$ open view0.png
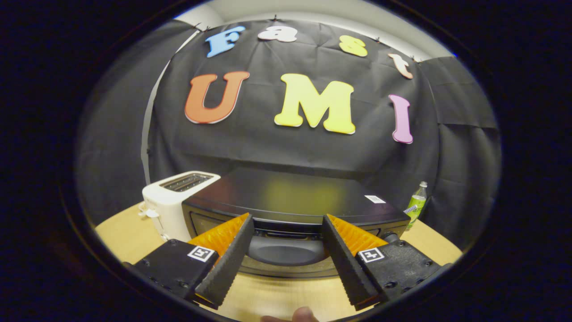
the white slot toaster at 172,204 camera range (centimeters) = 16.5
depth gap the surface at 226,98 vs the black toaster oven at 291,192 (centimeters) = 26.8
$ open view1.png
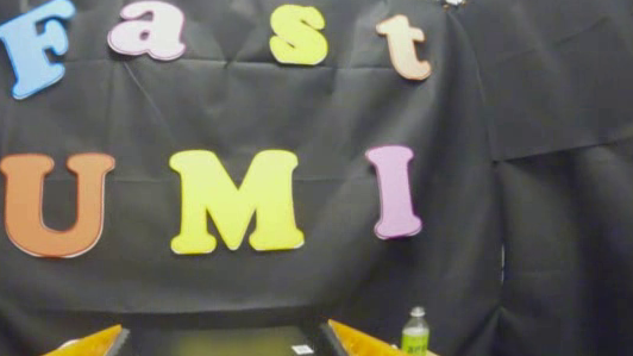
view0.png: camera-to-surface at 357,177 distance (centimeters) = 58.3
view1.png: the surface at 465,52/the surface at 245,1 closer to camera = surface at 245,1
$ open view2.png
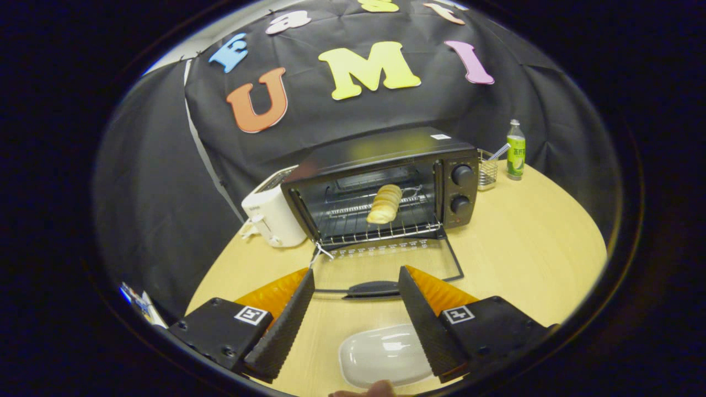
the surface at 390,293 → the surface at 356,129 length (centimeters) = 60.8
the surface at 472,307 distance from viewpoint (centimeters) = 5.9
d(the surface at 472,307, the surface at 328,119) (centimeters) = 69.9
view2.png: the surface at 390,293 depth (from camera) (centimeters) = 21.5
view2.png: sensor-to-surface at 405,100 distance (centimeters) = 54.6
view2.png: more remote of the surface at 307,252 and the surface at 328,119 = surface at 328,119
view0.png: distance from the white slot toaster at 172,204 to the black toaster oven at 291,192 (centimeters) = 21.0
